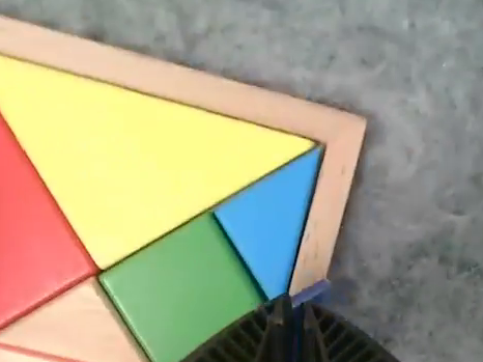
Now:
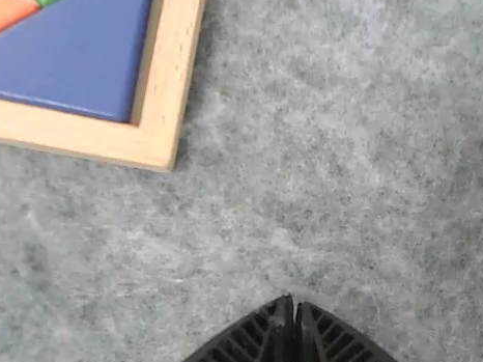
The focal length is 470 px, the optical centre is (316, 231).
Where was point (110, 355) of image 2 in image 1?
out of view
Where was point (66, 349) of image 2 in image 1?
out of view
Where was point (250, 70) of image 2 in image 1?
out of view
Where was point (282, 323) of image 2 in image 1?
on the gripper
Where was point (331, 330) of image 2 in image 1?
on the gripper
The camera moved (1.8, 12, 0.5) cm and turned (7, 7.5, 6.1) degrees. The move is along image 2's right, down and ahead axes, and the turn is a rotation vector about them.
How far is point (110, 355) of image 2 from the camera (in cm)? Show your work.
Same point in image 1: out of view, so can't triangulate
Estimated depth: about 12.8 cm
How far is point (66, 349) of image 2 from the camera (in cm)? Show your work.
Same point in image 1: out of view, so can't triangulate
Estimated depth: about 12.6 cm
